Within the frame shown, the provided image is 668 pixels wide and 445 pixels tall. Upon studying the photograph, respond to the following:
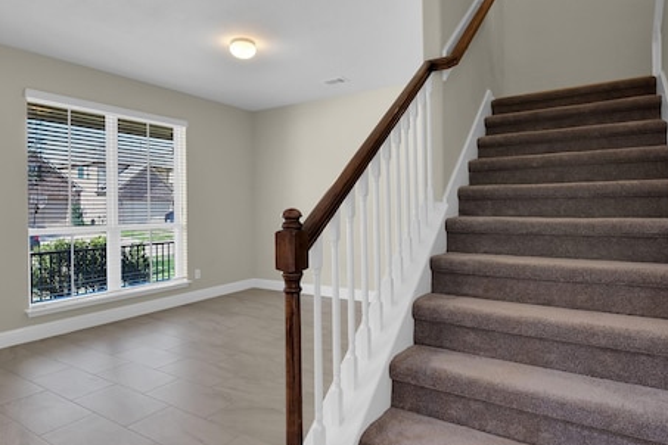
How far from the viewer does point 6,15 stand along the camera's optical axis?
3138mm

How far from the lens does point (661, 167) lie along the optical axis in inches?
90.0

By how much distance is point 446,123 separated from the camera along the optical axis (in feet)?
8.37

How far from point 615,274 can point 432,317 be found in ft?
2.44

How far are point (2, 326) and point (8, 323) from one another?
46 mm

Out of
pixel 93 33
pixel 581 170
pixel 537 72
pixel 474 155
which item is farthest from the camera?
pixel 537 72

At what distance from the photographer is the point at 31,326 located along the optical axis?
12.9ft

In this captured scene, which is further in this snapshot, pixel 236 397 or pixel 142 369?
pixel 142 369

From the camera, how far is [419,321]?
1.96 m

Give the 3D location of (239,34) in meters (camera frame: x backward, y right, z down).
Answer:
(-3.56, -0.78, -1.55)

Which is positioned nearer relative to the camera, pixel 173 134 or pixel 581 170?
pixel 581 170

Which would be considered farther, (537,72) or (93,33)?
(537,72)

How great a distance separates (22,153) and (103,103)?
941mm

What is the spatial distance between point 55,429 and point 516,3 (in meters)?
5.26

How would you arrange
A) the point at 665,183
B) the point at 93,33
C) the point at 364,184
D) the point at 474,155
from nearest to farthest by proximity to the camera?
the point at 364,184
the point at 665,183
the point at 474,155
the point at 93,33

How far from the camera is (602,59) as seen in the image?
4.16 meters

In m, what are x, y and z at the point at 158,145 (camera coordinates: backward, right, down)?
(-5.05, -2.04, -0.90)

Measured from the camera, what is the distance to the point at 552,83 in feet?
14.3

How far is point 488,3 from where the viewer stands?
3083mm

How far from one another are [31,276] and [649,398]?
4585 millimetres

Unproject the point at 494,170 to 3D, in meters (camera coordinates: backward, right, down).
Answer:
(-2.72, 1.00, -0.33)

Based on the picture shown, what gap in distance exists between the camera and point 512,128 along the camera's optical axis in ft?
10.2

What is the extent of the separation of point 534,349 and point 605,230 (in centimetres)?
71
